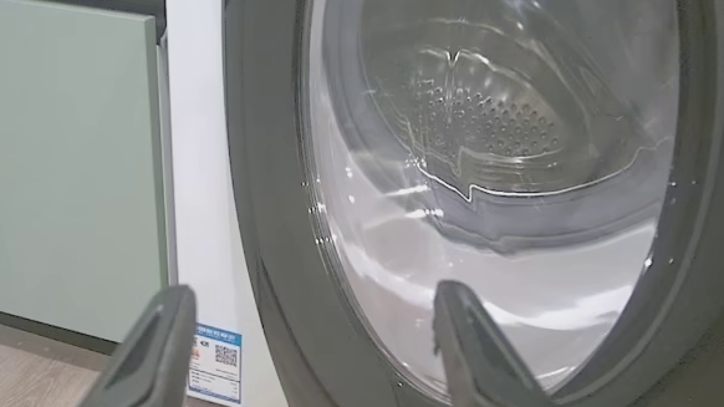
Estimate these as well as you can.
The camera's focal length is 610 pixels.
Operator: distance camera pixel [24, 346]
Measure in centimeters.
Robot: 83.0 cm
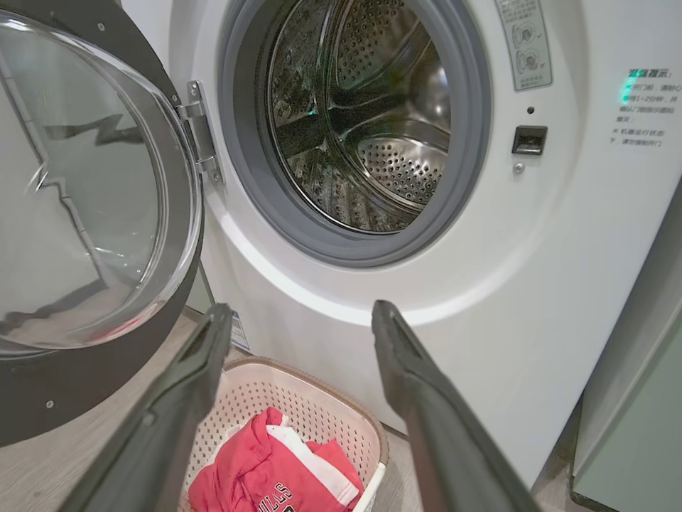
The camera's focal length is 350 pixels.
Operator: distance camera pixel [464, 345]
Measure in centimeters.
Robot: 41.3 cm
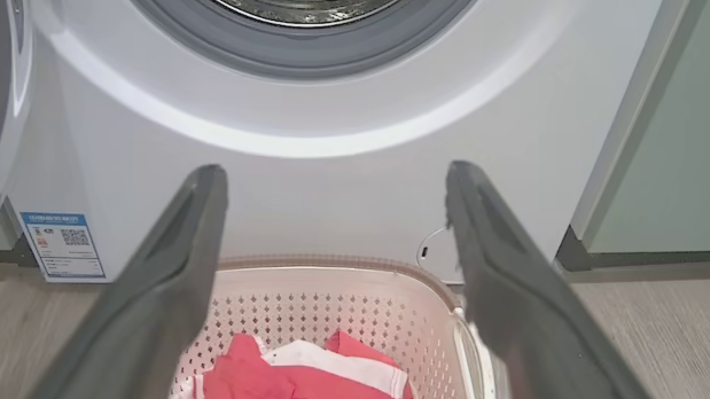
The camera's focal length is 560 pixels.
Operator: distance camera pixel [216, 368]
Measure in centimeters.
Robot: 57.2 cm
